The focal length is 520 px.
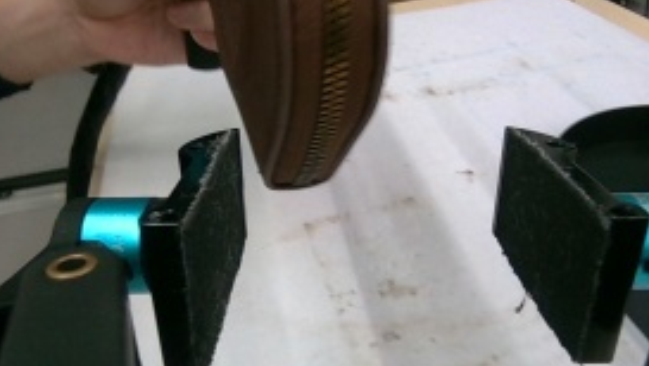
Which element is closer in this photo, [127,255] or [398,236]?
[127,255]

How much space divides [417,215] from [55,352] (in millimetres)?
286

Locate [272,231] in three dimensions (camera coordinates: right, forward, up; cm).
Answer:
(-3.3, 33.0, -3.1)

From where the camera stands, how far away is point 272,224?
0.336 meters

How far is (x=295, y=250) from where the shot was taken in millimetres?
315

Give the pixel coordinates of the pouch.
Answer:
(303, 43)

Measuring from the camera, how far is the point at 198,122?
0.451 metres

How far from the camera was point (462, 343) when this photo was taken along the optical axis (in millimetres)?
252

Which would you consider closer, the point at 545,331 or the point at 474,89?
the point at 545,331

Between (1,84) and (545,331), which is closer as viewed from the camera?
(545,331)

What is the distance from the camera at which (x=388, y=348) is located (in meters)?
0.254

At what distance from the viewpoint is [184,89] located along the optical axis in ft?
1.660

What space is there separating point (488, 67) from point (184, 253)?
452 mm

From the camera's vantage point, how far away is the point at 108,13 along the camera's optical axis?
0.307 meters

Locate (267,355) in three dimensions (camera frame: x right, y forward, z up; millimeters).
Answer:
(-29, 258, -87)

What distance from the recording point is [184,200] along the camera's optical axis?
0.272 feet

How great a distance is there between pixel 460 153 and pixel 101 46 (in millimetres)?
253

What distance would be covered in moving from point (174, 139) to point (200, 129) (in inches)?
0.91
